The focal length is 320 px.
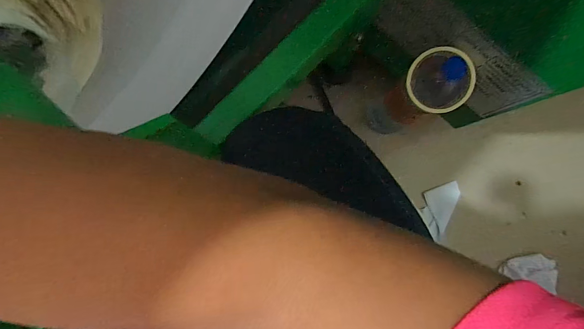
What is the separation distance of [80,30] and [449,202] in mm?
710

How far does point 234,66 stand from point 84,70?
0.515 ft

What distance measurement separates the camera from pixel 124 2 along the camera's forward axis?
394mm

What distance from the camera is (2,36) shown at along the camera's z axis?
0.786 feet

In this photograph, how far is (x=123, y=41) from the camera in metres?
0.402

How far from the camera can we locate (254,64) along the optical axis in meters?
0.393

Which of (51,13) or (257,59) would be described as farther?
(257,59)

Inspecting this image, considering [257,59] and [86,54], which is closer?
[86,54]

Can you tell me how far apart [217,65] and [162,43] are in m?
0.083

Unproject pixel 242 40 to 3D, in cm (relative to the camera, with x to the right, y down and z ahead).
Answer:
(-5.9, -14.7, 38.5)

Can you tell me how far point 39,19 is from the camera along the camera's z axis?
0.260 metres

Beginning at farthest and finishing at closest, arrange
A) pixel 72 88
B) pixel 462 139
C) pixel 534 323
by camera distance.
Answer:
pixel 462 139 > pixel 72 88 > pixel 534 323

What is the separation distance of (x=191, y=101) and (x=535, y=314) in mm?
388

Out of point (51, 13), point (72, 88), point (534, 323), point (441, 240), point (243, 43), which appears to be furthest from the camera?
point (441, 240)

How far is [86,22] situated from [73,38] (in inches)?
0.85

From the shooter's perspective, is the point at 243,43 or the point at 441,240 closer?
the point at 243,43

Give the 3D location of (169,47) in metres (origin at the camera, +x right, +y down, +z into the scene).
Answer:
(-0.158, -0.150, 0.418)

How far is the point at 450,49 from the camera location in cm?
44.2

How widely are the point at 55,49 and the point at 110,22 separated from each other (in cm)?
13.1

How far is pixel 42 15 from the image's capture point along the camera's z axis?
0.262 meters

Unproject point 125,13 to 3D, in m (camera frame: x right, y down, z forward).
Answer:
(-0.204, -0.185, 0.397)

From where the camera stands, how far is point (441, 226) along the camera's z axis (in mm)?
730

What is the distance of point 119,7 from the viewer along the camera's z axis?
1.291ft
